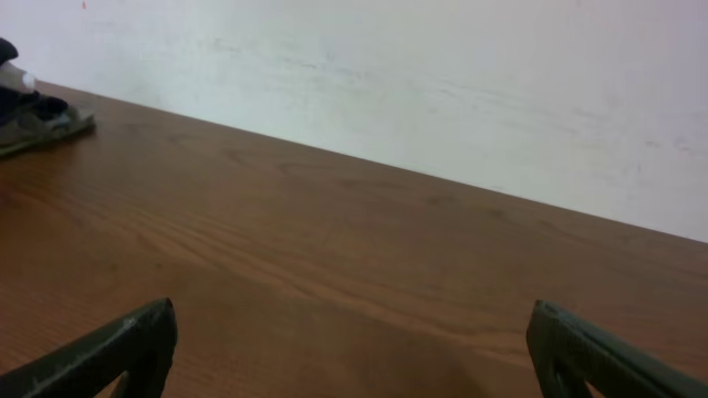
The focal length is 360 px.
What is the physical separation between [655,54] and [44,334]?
72.1 cm

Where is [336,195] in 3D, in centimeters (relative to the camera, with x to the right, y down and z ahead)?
(-2.0, -0.3, 51.7)

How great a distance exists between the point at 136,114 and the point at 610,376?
0.785 m

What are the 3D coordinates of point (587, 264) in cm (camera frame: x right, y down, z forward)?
(30.4, 8.6, 45.5)

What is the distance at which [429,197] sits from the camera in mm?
554

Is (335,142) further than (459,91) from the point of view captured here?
Yes

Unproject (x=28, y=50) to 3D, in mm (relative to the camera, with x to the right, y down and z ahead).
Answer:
(-673, -307, 743)

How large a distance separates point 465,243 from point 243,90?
46.4 cm

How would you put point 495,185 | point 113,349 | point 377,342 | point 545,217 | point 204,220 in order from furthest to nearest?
point 495,185, point 545,217, point 204,220, point 377,342, point 113,349

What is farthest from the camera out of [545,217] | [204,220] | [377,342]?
[545,217]

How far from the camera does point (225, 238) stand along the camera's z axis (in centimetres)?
39.7

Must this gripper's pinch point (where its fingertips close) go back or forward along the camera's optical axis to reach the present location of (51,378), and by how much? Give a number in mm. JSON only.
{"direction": "back", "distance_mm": 36}

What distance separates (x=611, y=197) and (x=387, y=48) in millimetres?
419

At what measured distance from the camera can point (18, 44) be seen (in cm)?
74.4

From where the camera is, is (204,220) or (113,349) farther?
(204,220)

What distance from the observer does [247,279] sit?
34.8 cm

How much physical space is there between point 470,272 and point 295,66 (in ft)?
1.407

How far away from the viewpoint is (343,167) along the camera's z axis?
1.976 feet

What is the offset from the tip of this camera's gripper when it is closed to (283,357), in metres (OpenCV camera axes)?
(-0.052, 0.091, 0.185)

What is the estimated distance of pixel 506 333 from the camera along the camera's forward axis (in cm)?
33.5

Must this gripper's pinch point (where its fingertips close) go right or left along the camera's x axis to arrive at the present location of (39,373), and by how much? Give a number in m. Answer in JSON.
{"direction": "left", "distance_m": 0.052}

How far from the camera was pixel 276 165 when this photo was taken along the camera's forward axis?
22.47 inches

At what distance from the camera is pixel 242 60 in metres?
0.623

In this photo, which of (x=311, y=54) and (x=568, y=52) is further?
(x=311, y=54)

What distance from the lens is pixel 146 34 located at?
65.3 centimetres

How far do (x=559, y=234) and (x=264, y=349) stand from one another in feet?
1.427

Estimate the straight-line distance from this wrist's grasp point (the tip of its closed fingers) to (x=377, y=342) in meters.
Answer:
0.229
